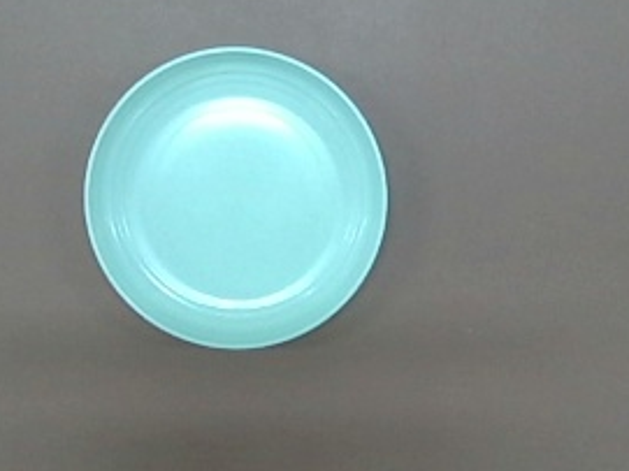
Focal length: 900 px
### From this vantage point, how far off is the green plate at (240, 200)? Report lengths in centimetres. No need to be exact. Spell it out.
Sixty-one centimetres

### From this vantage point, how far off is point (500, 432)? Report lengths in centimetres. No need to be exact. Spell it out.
Sixty-four centimetres

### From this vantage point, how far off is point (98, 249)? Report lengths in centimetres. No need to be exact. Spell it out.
Fifty-nine centimetres

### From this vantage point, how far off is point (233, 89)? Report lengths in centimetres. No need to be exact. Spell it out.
Sixty centimetres

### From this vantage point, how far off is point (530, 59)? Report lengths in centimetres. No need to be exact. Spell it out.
Sixty-one centimetres

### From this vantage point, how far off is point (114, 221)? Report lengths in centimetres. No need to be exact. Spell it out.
Fifty-nine centimetres

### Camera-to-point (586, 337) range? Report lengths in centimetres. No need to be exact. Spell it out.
Sixty-three centimetres

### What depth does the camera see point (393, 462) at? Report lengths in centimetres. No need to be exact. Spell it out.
Sixty-four centimetres

